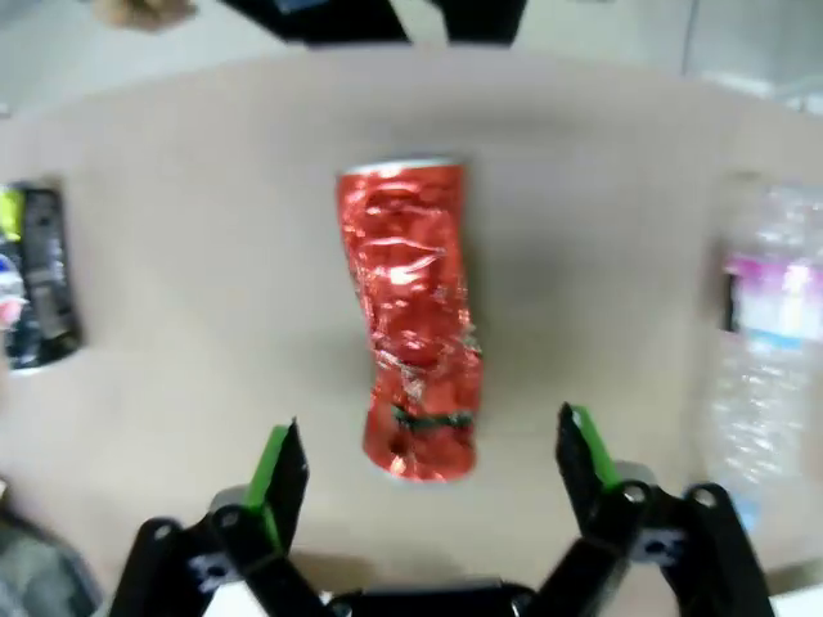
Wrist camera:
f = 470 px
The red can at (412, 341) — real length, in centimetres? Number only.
11.0
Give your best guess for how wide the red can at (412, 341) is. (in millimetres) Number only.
36
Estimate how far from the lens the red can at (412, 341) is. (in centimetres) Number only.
15.6
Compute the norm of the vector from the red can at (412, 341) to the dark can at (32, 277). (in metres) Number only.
0.215
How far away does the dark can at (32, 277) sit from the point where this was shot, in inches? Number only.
7.6
